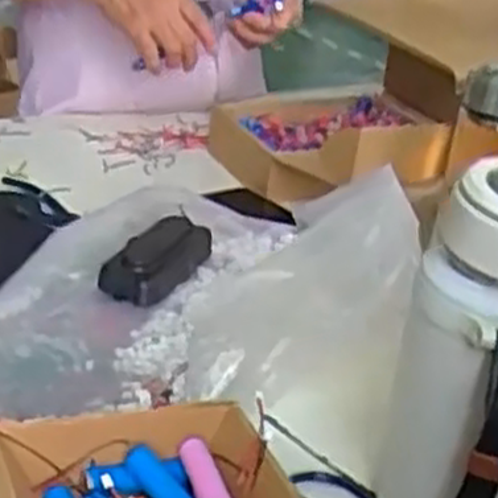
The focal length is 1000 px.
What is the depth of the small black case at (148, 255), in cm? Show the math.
Endpoints: (113, 298), (201, 226)
True span ≈ 8.6 cm
Span in the image = √((201 − 113)² + (298 − 226)²) = 114 px
Depth = focal length × true span / span in the image = 1000 × 8.6 / 114 = 75.4 cm
